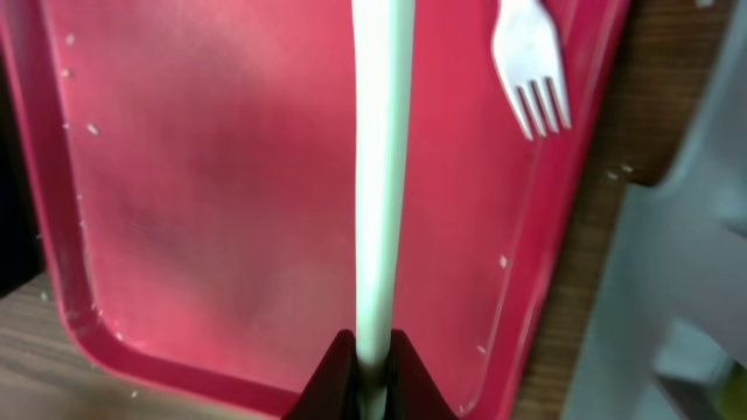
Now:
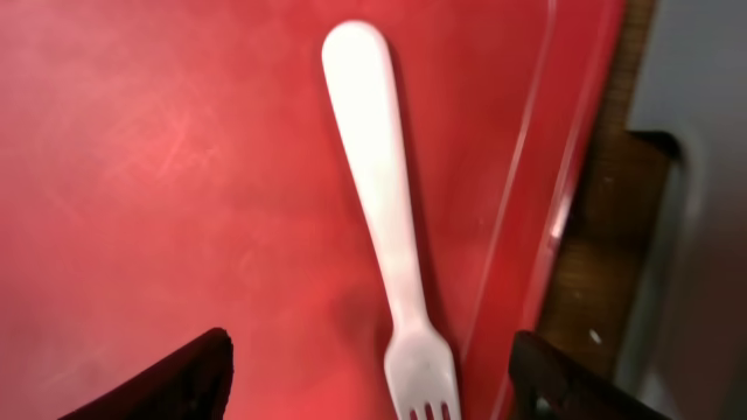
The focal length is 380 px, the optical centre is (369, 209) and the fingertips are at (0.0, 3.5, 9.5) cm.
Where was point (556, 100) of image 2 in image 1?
out of view
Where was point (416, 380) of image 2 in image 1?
[520, 61]
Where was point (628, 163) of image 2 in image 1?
out of view
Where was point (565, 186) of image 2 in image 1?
out of view
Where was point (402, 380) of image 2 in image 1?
[508, 60]
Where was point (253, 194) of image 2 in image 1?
out of view
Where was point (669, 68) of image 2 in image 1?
out of view
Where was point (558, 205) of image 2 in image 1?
out of view
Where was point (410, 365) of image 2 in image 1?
[515, 46]
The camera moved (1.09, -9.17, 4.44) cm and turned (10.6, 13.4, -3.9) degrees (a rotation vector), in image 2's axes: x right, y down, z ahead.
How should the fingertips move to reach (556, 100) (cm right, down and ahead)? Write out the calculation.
Same point in image 1: out of view, so can't triangulate
Estimated depth ≈ 12.4 cm
Right of the camera = (x − centre x) × depth ÷ focal length = (556 − 369) × 12.4 ÷ 380 = 6.1 cm
Down from the camera = (y − centre y) × depth ÷ focal length = (100 − 209) × 12.4 ÷ 380 = -3.6 cm
From the fingertips = (right, down, depth) − fingertips = (6.1, -3.6, 12.4) − (0.0, 3.5, 9.5) = (6.1, -7.1, 2.9) cm
Between the fingers? no
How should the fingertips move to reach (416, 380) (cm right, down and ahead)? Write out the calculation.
Same point in image 1: (520, 61)
Lens distortion: small
Without the rotation = (520, 61) rotated by (-10.6, -13.4, 3.9) degrees = (426, 150)
Parallax in y = 150 − 380 = -230 px
Pixels from centre = 150 − 209 = -59 px
Depth = (focal length × move down − pixels from centre × move ahead) ÷ parallax = (380 × (-9.17) − (-59) × 4.44) ÷ (-230) = (-3484.6 − (-261.96)) ÷ (-230) = -3222.64 ÷ (-230) = 14.0 cm
Right of the camera = (x − centre x) × depth ÷ focal length = (416 − 369) × 14.0 ÷ 380 = 1.7 cm
Down from the camera = (y − centre y) × depth ÷ focal length = (380 − 209) × 14.0 ÷ 380 = 6.3 cm
From the fingertips = (right, down, depth) − fingertips = (1.7, 6.3, 14.0) − (0.0, 3.5, 9.5) = (1.7, 2.8, 4.5) cm
Between the fingers? no
